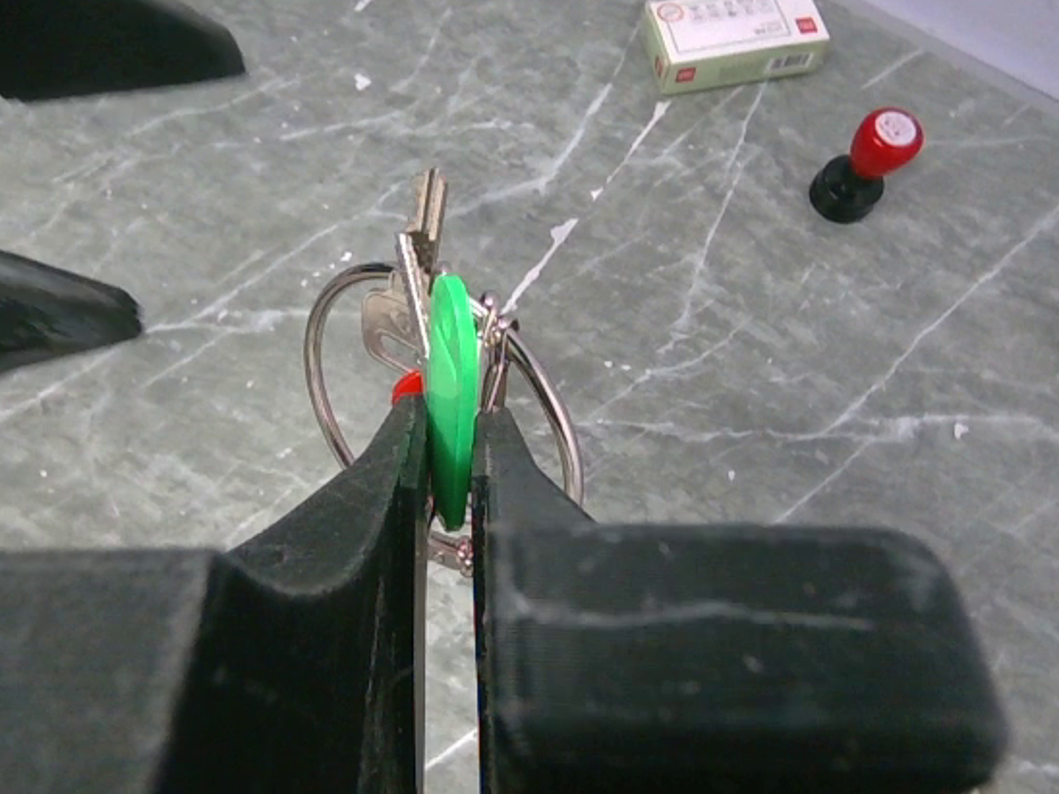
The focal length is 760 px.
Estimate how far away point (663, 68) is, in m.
0.504
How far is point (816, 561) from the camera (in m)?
0.033
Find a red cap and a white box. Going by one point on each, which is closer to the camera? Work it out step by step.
Red cap: pixel (887, 141), depth ≈ 42.6 cm
White box: pixel (758, 31), depth ≈ 50.1 cm
Compare the depths: 42.6 < 50.1
Closer to the camera: red cap
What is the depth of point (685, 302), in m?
0.466
